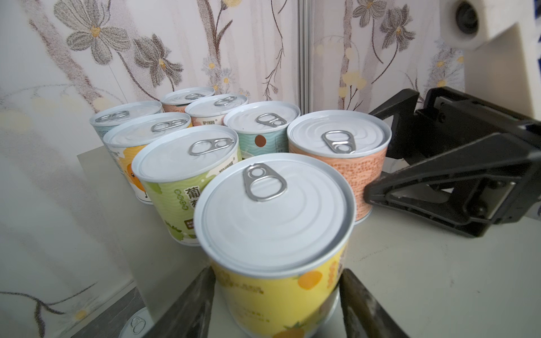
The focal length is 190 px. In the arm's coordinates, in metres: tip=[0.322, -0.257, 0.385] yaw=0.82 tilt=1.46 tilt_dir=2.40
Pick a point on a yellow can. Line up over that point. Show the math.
Yellow can: pixel (278, 295)
Going straight down, the gripper lands at: (274, 275)
Gap right in the picture ~ 0.003 m
Gap up in the picture ~ -0.018 m
Picture right, in the arm's axes = (cos(yaw), sin(yaw)) = (cos(0.82), sin(0.82)) = (0.682, 0.731)
Picture up, in the arm's axes = (-sin(yaw), cos(yaw)) = (-0.731, 0.682)
Move = gap right * picture right + gap up * picture up = 0.003 * (0.682, 0.731) + (-0.018) * (-0.731, 0.682) = (0.015, -0.010) m
Goal = tip + move = (0.322, -0.257) + (0.015, -0.010) = (0.337, -0.267) m
Distance to move = sqrt(0.015**2 + (-0.010)**2) = 0.018 m
Lined up to begin with (within 0.02 m)? 0.018 < 0.02, so yes
